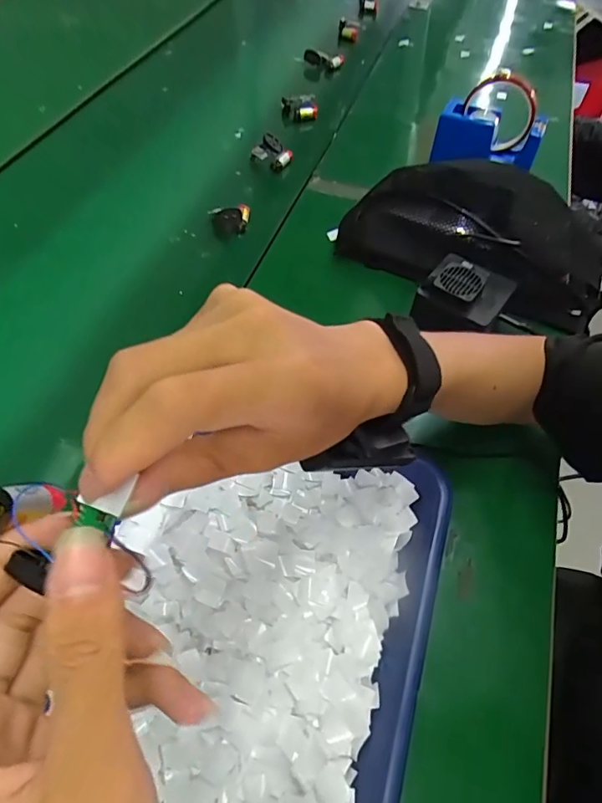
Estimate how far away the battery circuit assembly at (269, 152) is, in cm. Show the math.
Opposite edges: (257, 144), (286, 168)
Actual span ≈ 5.1 cm
Apparent span = √((286 − 257)² + (168 − 144)²) = 38 px
Focal length ≈ 470 px
Depth = focal length × actual span / apparent span = 470 × 5.1 / 38 = 63.1 cm
